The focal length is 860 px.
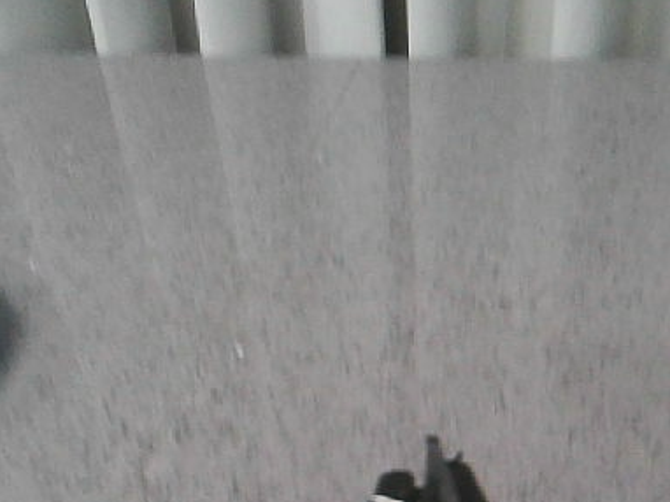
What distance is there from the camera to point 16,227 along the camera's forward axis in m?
0.473

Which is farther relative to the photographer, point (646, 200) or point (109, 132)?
point (109, 132)

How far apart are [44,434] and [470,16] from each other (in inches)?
19.97

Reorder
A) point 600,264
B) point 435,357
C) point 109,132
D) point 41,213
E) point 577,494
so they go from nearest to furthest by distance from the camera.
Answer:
point 577,494, point 435,357, point 600,264, point 41,213, point 109,132

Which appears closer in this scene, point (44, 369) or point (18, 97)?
point (44, 369)

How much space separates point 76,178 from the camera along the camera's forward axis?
0.526 meters

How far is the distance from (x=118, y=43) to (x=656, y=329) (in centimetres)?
54.4

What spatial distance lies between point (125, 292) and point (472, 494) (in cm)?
32.6

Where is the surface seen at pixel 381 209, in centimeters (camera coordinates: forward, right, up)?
(46.3, 2.5, 2.2)

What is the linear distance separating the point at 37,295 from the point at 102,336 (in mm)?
52

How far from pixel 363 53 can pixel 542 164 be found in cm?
26.2

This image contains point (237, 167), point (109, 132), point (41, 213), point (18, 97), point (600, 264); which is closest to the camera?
point (600, 264)

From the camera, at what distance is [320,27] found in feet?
2.363

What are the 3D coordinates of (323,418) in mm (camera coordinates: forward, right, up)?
(318, -4, -62)

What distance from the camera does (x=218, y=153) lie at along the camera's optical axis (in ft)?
1.786

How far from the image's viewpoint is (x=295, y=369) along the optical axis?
0.346 m

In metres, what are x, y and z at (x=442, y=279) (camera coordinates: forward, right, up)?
(0.397, 0.050, -0.013)

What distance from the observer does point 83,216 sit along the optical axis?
0.481m

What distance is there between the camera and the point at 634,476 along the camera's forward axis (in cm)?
27.9

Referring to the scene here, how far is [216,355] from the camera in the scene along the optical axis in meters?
0.359

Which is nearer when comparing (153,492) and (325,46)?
(153,492)

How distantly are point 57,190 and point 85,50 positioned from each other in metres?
0.312

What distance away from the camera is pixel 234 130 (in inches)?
22.64
